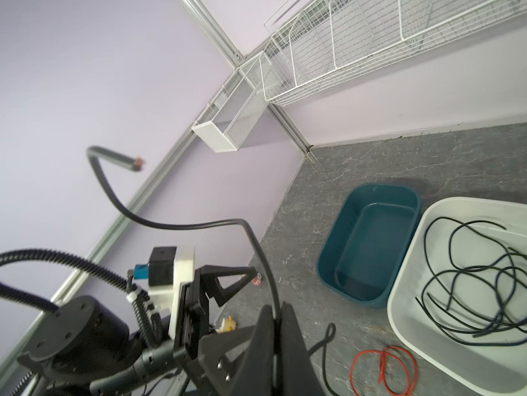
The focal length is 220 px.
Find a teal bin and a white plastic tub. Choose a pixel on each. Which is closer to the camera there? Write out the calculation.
Teal bin: at (365, 248), depth ≈ 50.5 cm
White plastic tub: at (494, 370), depth ≈ 29.2 cm
Compare the depths: 29.2 < 50.5
Closer: white plastic tub
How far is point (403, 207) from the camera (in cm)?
49.6
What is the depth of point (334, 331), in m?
0.44
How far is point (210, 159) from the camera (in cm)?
72.5
